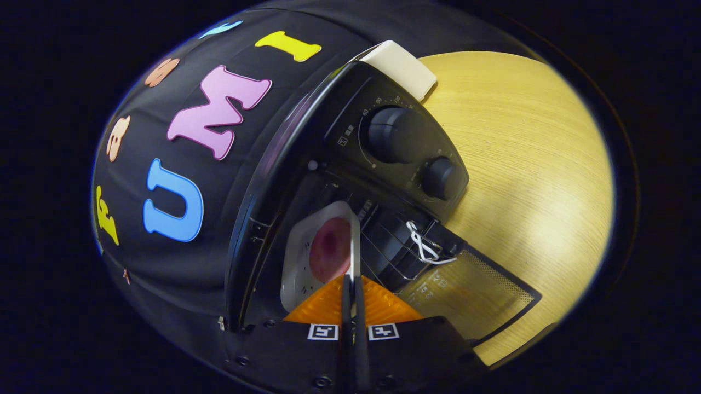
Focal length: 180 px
> Please tell me the depth of the surface at (229, 151) as seen from the camera. I need it in millimetres.
472 mm
> Judging from the image, how far is the black toaster oven at (328, 164) from the surface at (385, 313) in millimetres?
101 mm
> How far is the black toaster oven at (328, 164) from where the picture was taken in millimetres?
91 mm
> Determine whether the surface at (264, 225) or the surface at (473, 147) is closer to the camera.
the surface at (264, 225)
> how much farther is the surface at (302, 88) compared to the surface at (395, 93)
I need it in millimetres.
410 mm
> Length of the straight line joining the surface at (302, 88) and the surface at (395, 93) in millimetres?
612 mm
